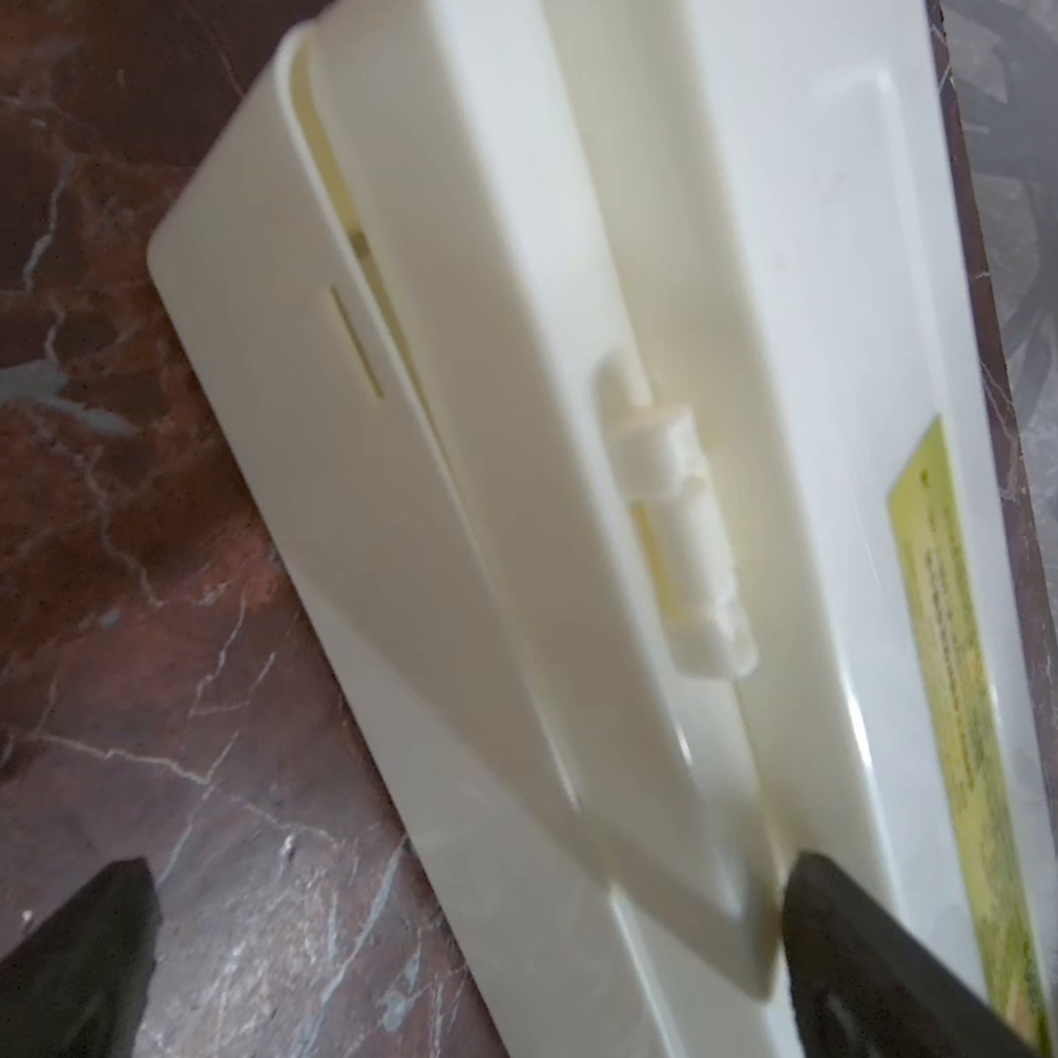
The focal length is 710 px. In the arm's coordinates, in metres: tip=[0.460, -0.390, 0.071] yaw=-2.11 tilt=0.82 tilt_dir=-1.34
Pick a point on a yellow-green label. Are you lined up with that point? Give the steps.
Yellow-green label: at (925, 500)
Going straight down, the gripper lands at: (288, 783)
Offset right in the picture ≈ 0.054 m
Offset up in the picture ≈ 0.048 m
Picture right, in the arm's axes = (cos(yaw), sin(yaw)) = (cos(-2.11), sin(-2.11)) = (-0.513, -0.858)
Picture up, in the arm's axes = (-sin(yaw), cos(yaw)) = (0.858, -0.513)
Move = offset right · picture right + offset up · picture up = 0.054 · (-0.513, -0.858) + 0.048 · (0.858, -0.513) = (0.013, -0.071) m
Goal = tip + move = (0.460, -0.390) + (0.013, -0.071) = (0.473, -0.461) m
Distance to move = √(0.013² + (-0.071)²) = 0.072 m
Lined up (within 0.02 m)? 0.072 ≥ 0.02, so no
